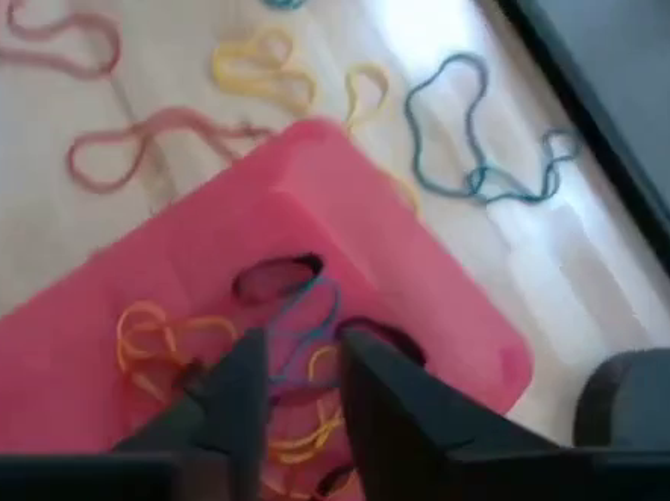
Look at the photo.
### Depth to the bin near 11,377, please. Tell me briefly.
10.1 inches from the camera.

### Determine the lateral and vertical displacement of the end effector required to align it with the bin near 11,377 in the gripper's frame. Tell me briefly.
5.7 inches to the left and 3.4 inches down, roughly.

